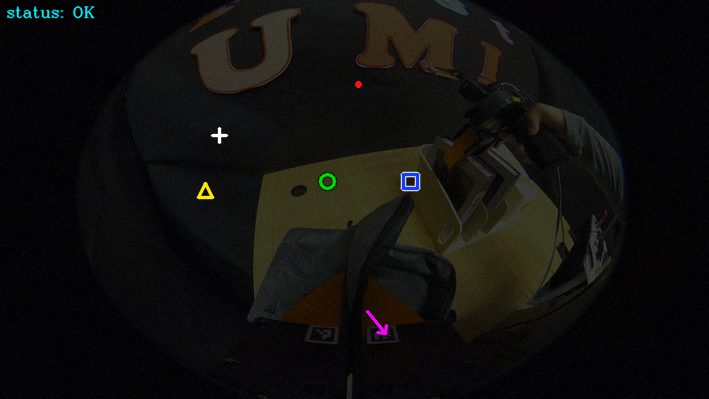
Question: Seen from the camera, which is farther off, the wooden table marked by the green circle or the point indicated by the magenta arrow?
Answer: My answer is the wooden table marked by the green circle.

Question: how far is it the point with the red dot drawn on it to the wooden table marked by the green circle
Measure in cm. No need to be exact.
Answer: 38 cm

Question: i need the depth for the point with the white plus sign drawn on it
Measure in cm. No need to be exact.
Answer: I'd say 44 cm.

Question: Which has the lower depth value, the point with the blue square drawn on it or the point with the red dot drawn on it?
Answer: The point with the red dot drawn on it sits closer.

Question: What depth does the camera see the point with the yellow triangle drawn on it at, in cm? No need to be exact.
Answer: 57 cm or so.

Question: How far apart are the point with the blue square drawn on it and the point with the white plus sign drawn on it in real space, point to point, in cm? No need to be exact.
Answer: Approximately 67 cm.

